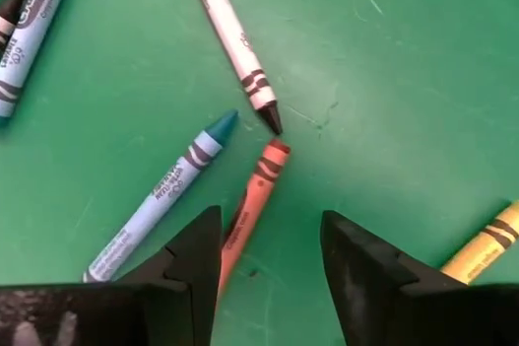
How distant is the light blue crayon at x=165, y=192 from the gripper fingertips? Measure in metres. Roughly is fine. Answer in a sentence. The gap between the jaw tips and the light blue crayon at x=165, y=192 is about 0.04 m.
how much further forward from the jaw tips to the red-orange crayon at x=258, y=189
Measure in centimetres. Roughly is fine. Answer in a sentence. The approach depth from the fingertips to the red-orange crayon at x=258, y=189 is about 1 cm.
